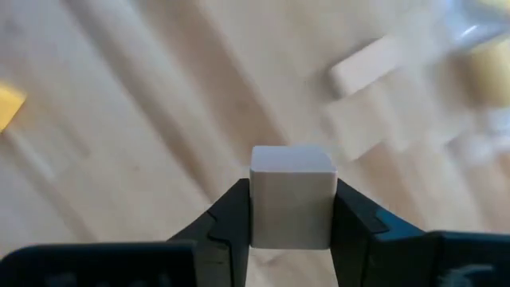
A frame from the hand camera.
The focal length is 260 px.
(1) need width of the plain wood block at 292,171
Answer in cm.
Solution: 2.7 centimetres
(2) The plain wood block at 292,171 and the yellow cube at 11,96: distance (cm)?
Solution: 22.1 centimetres
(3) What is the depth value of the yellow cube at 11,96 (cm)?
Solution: 18.6 centimetres
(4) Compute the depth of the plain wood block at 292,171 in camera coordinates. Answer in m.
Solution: 0.083 metres
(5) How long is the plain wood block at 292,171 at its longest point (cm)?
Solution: 4.0 centimetres
